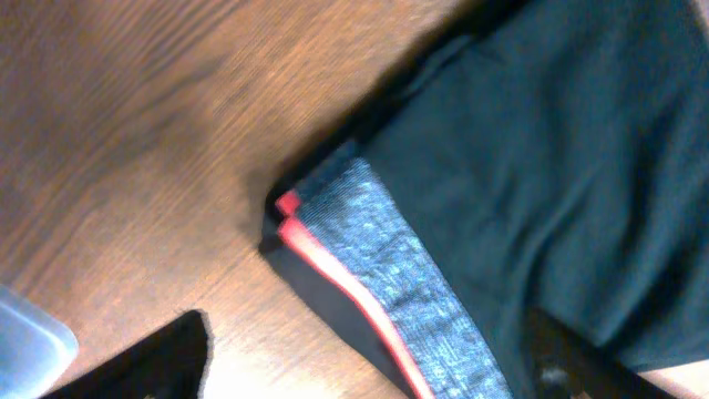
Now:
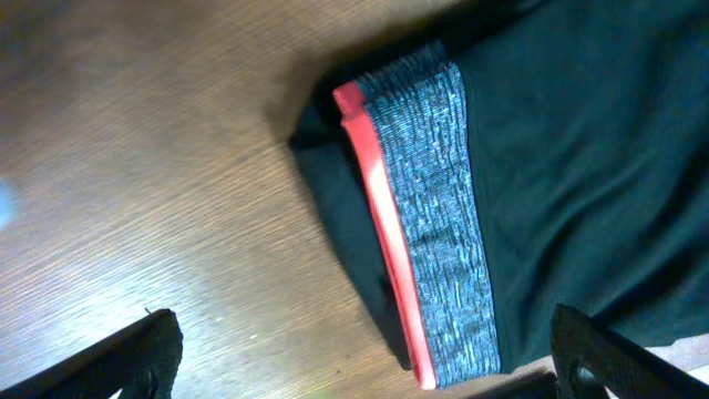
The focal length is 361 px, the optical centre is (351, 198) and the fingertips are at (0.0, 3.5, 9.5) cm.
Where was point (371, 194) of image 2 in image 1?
[332, 279]
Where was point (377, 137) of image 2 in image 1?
[312, 235]
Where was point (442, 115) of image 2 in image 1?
[365, 201]
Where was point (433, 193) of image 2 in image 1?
[390, 263]
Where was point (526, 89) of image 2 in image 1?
[439, 154]
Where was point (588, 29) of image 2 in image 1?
[474, 92]
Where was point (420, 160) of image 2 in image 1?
[362, 240]
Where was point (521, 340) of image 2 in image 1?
[532, 382]
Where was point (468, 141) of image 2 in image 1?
[401, 213]
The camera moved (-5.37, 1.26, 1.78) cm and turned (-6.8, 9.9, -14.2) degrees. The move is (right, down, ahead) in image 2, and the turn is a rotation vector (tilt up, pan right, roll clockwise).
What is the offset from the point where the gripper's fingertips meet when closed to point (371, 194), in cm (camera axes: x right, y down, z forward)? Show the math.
Same point in image 1: (332, 279)
Lens distortion: small
Corrected for the turn = (332, 279) rotated by (6.8, -9.9, 14.2) degrees = (255, 222)
Parallax in x = 255 - 371 = -116 px
Pixels from centre = 255 - 351 = -96 px
Depth = (focal length * move right - pixels from centre * move ahead) / parallax = (361 * (-5.37) - (-96) * 1.78) / (-116) = (-1938.57 - (-170.88)) / (-116) = -1767.69 / (-116) = 15.2 cm
Right of the camera = (x - centre x) * depth / focal length = (371 - 351) * 15.2 / 361 = 0.8 cm
Down from the camera = (y - centre y) * depth / focal length = (194 - 198) * 15.2 / 361 = -0.2 cm
From the fingertips = (right, down, depth) - fingertips = (0.8, -0.2, 15.2) - (0.0, 3.5, 9.5) = (0.8, -3.7, 5.7) cm
Between the fingers? no
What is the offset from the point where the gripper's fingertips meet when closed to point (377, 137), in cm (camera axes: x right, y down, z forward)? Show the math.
Same point in image 1: (312, 235)
Lens distortion: small
Corrected for the turn = (312, 235) rotated by (6.8, -9.9, 14.2) degrees = (245, 174)
Parallax in x = 245 - 377 = -132 px
Pixels from centre = 245 - 351 = -106 px
Depth = (focal length * move right - pixels from centre * move ahead) / parallax = (361 * (-5.37) - (-106) * 1.78) / (-132) = (-1938.57 - (-188.68)) / (-132) = -1749.89 / (-132) = 13.3 cm
Right of the camera = (x - centre x) * depth / focal length = (377 - 351) * 13.3 / 361 = 1.0 cm
Down from the camera = (y - centre y) * depth / focal length = (137 - 198) * 13.3 / 361 = -2.2 cm
From the fingertips = (right, down, depth) - fingertips = (1.0, -2.2, 13.3) - (0.0, 3.5, 9.5) = (1.0, -5.7, 3.8) cm
Between the fingers? no
